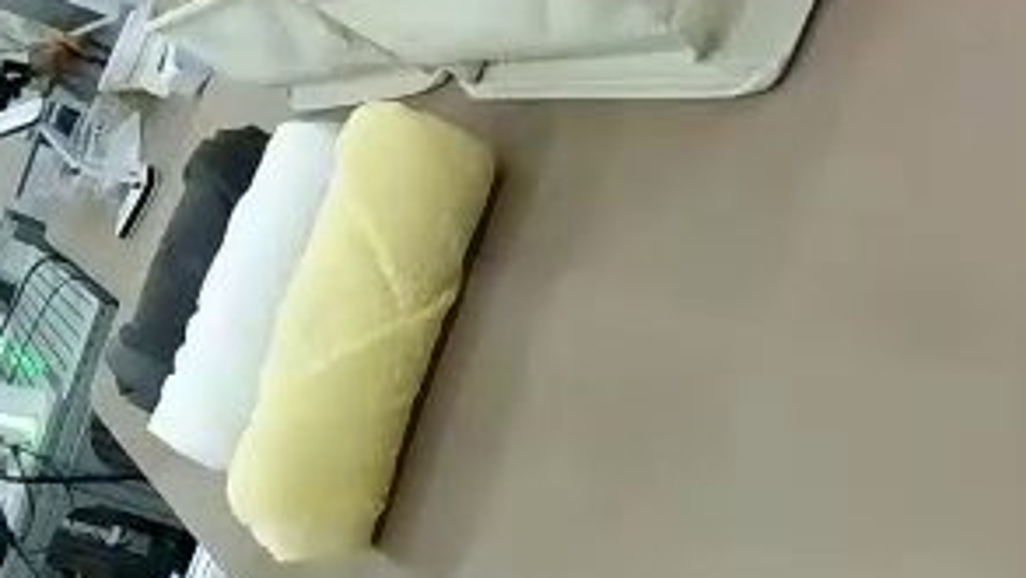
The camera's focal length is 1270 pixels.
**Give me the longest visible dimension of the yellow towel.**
22.3 centimetres

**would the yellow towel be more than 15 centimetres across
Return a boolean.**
false

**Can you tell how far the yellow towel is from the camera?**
59.2 centimetres

